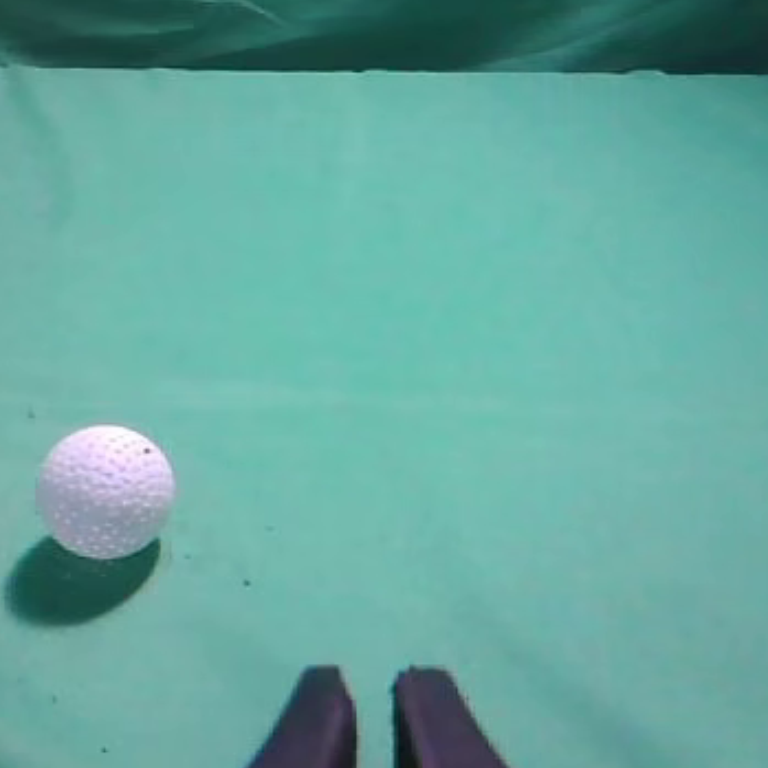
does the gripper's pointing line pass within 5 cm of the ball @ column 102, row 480 no
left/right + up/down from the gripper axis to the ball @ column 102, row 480 left: 2.9 in, down: 2.7 in
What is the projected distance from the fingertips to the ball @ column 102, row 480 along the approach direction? 7.2 in
